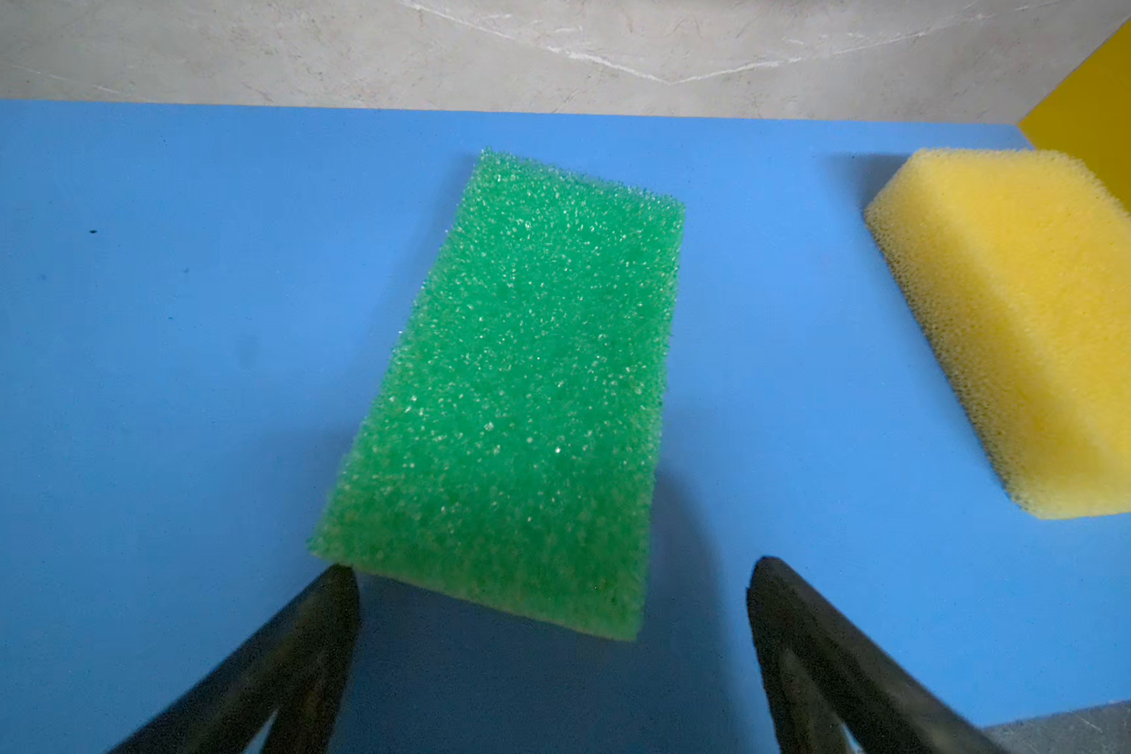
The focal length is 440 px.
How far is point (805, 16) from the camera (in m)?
0.316
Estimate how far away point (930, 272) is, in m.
0.147
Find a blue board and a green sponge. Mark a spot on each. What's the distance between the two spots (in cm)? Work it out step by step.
Blue board: at (130, 309), depth ≈ 12.4 cm
Green sponge: at (519, 391), depth ≈ 10.8 cm
Difference in the image plane ≈ 11.3 cm
Depth difference = 12.4 - 10.8 = 1.6 cm
Distance = √(difference in the image plane² + depth difference²) = √(11.3² + 1.6²) = 11.4 cm
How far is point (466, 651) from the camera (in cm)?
9.6
